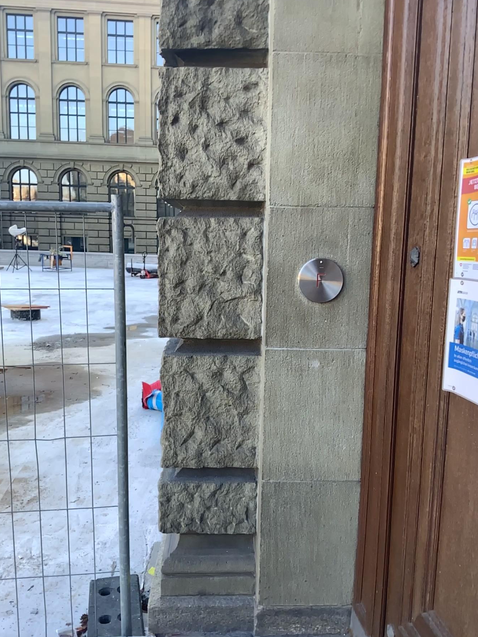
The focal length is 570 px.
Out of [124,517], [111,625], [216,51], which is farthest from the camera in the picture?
[111,625]

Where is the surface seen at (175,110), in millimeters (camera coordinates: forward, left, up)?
(2021, 223, 734)

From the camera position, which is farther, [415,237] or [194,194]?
[194,194]

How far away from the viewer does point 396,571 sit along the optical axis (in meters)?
1.89

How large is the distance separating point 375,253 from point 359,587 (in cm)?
123

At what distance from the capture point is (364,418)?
2107mm

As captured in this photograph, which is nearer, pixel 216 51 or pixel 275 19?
pixel 275 19

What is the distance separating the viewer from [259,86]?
6.58ft

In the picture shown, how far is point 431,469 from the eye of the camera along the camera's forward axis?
1.64 meters

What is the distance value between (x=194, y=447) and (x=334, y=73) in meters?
1.44

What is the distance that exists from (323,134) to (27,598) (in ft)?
8.29

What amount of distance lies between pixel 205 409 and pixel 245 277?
0.52m

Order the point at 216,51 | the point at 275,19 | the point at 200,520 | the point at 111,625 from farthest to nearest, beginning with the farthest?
the point at 111,625
the point at 200,520
the point at 216,51
the point at 275,19

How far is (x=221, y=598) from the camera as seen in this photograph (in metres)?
2.25

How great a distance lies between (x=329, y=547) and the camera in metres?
2.19

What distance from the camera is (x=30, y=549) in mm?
3275

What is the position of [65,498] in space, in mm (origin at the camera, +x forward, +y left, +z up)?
(2846, 868, -900)

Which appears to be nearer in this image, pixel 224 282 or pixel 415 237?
pixel 415 237

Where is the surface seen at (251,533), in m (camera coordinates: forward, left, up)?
(2.28, -0.05, -0.86)

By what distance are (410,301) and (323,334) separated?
37 centimetres

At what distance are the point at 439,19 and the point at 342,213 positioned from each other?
2.15 ft

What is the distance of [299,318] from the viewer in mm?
2058

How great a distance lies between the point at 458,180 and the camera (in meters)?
1.47
